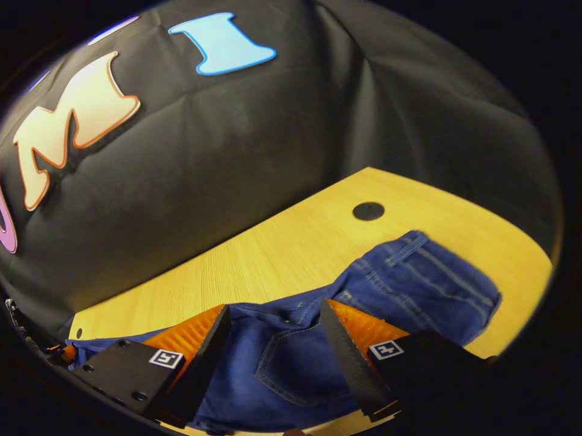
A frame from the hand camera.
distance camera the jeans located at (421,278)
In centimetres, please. 16.5 centimetres
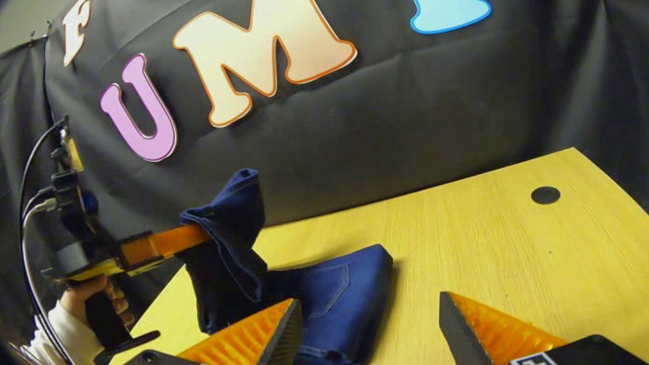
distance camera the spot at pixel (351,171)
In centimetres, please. 64.3 centimetres
